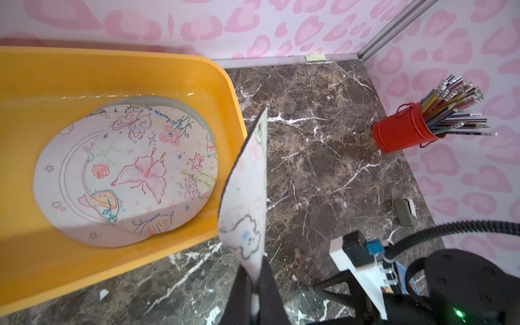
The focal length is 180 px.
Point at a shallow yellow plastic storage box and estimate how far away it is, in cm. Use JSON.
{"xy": [57, 84], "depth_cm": 24.1}
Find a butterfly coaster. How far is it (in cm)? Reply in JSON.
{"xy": [150, 174], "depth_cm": 26.7}
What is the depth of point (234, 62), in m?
0.41
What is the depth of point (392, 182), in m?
0.49
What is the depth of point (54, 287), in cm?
16.8
